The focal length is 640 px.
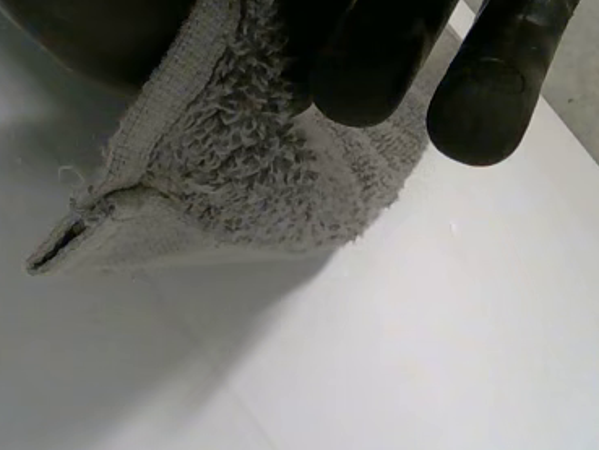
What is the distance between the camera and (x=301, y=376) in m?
0.206

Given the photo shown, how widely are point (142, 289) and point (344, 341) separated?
80mm

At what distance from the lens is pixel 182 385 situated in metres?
0.174

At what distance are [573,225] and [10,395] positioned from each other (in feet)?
1.397

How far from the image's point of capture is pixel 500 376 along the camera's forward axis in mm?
290

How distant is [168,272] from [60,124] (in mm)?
55

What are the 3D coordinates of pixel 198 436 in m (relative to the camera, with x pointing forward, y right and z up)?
(0.170, -0.026, -0.054)

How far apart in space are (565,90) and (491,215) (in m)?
0.318

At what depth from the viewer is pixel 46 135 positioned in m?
0.183

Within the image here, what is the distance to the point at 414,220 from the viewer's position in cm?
30.6

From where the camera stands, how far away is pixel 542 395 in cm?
30.7

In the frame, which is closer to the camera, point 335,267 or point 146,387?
point 146,387

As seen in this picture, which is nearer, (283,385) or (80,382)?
(80,382)

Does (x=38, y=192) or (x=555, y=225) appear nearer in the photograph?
(x=38, y=192)

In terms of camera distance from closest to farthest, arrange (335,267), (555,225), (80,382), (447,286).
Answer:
(80,382)
(335,267)
(447,286)
(555,225)

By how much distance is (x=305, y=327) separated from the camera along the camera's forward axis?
0.219m

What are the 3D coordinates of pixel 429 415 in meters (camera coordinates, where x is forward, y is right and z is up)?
(0.241, 0.047, -0.068)

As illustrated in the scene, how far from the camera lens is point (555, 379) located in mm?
325

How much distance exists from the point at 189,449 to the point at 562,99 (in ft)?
1.883

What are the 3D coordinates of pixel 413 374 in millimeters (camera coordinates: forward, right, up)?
(247, 42, -55)

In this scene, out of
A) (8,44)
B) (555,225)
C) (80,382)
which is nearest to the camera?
(80,382)

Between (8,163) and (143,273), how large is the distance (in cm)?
4.8

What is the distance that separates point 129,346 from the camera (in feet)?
0.552
